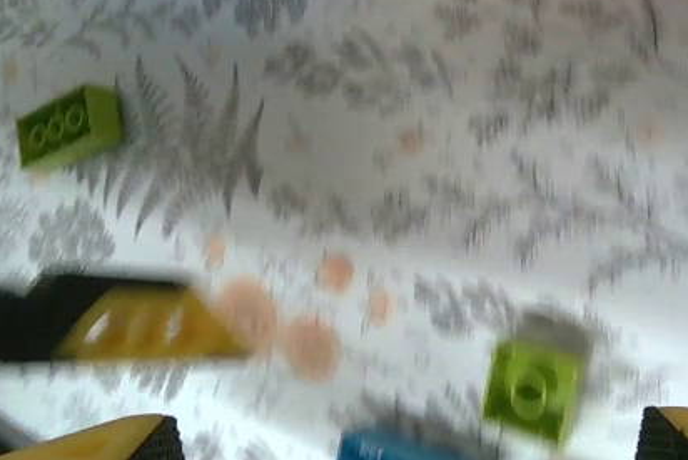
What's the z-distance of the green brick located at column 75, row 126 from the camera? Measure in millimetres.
about 361 millimetres
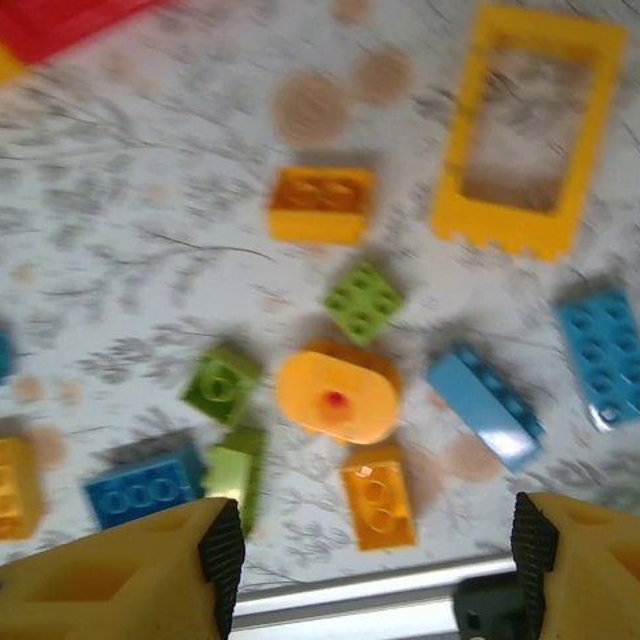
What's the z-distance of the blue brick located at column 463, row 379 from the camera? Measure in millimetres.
about 244 millimetres
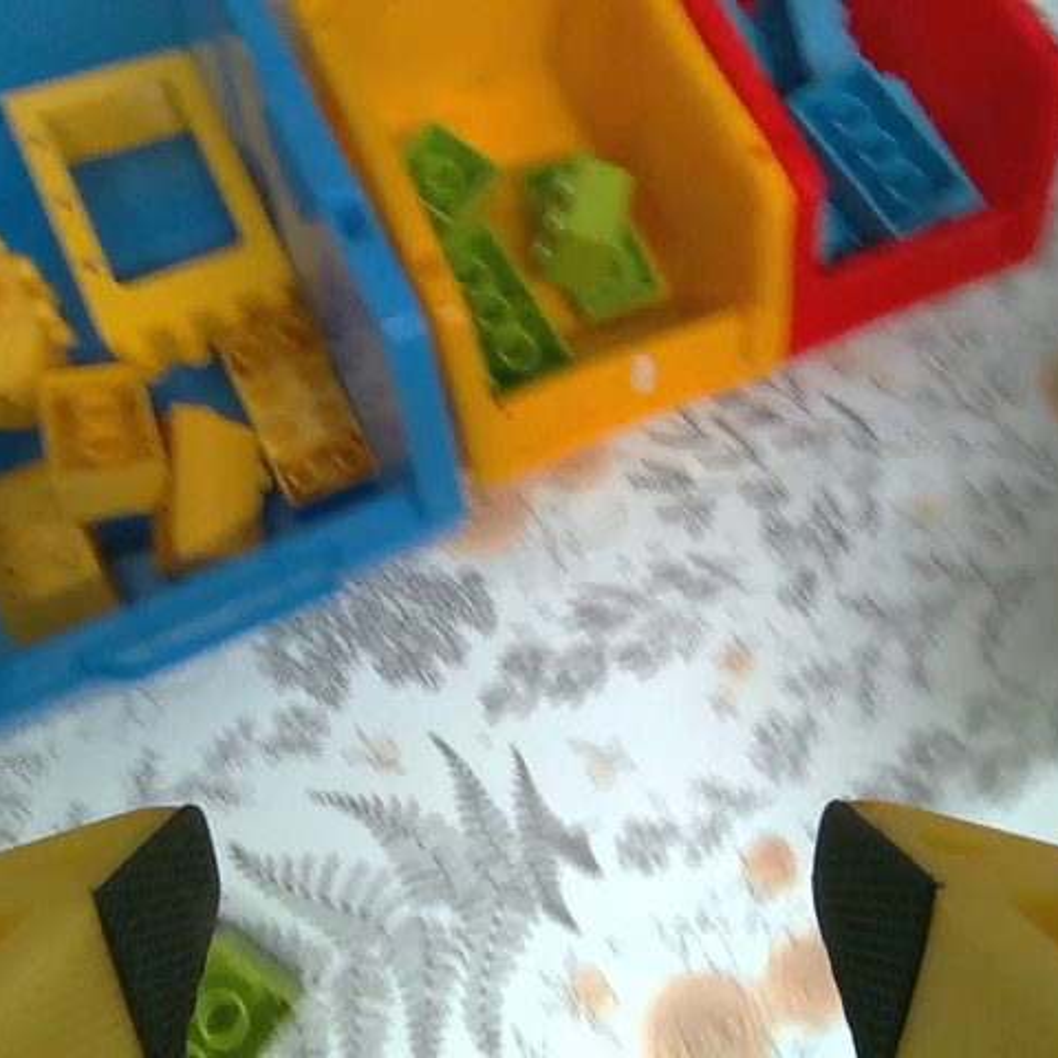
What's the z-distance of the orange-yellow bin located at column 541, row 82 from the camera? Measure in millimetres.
about 349 millimetres
